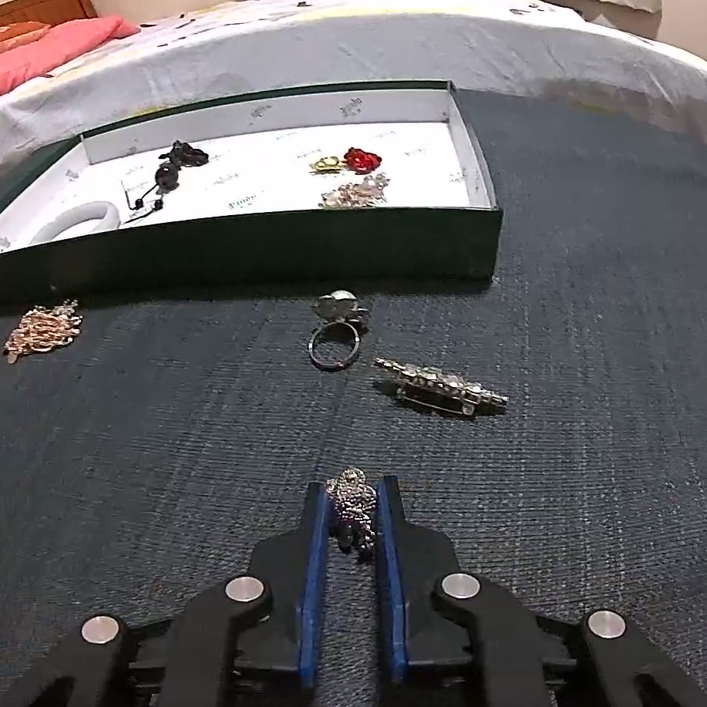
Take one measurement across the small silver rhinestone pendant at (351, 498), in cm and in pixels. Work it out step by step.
Physical size ≈ 2.4 cm
Endpoints: (349, 468), (356, 555)
Size in pixels = √((356 - 349)² + (555 - 468)²) = 87 px
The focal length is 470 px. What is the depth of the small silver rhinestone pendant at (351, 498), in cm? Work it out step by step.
Depth = focal length · physical size / size in pixels = 470 · 2.4 / 87 = 13.0 cm
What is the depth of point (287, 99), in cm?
31.7
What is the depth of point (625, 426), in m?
0.139
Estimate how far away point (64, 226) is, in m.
0.267
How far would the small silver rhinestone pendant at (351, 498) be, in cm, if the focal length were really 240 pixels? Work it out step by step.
Depth = focal length · physical size / size in pixels = 240 · 2.4 / 87 = 6.6 cm
